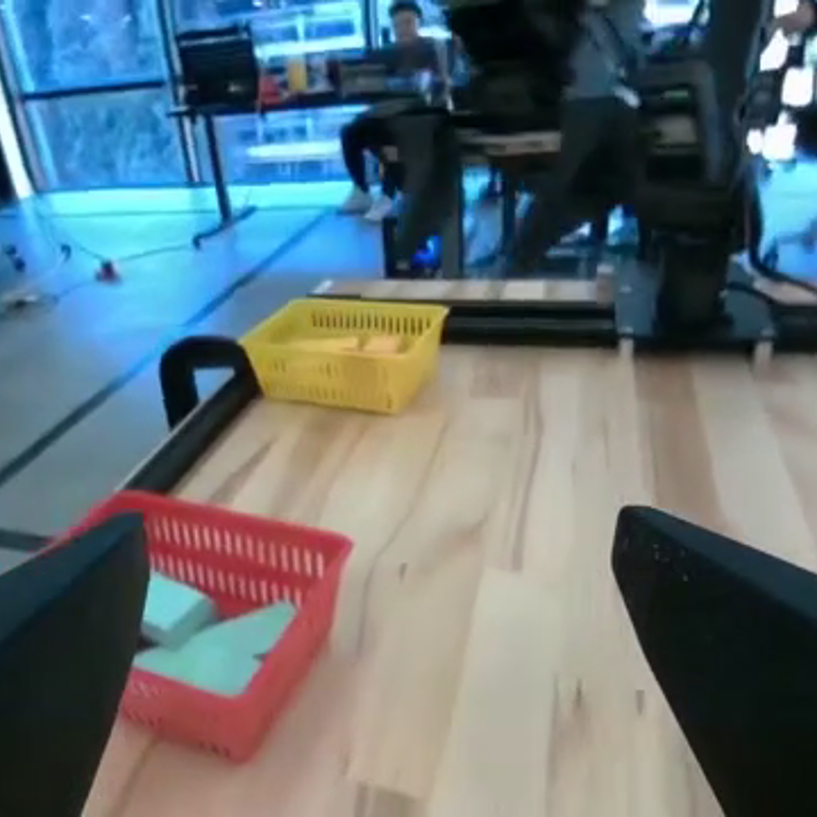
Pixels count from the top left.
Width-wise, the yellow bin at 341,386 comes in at 6 inches.
